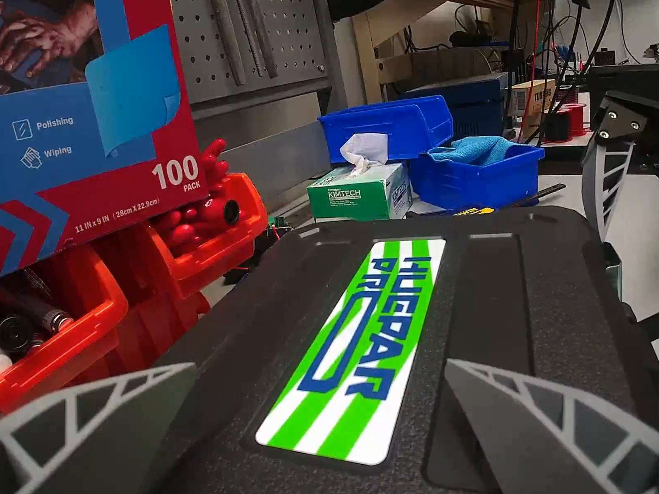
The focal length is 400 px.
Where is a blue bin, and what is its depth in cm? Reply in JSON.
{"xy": [450, 184], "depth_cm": 55.5}
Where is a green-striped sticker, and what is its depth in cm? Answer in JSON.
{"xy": [337, 409], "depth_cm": 12.3}
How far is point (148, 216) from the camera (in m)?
0.257
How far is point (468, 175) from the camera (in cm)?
51.6
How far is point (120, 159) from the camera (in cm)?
23.5
